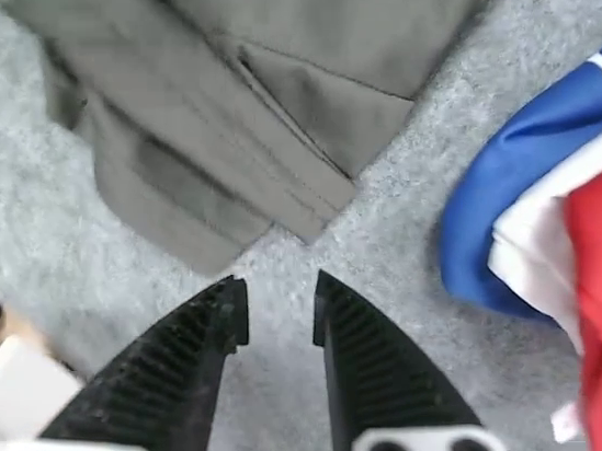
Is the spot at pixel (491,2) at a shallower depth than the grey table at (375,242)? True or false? true
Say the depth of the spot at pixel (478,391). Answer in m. Roughly 0.248 m from the viewpoint.
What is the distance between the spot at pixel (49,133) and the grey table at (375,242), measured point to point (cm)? approx 13.3 cm
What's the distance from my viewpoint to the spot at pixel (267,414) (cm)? It's roughly 23.8 cm from the lens.
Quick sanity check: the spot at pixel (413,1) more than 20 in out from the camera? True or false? false
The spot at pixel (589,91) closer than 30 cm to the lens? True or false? true
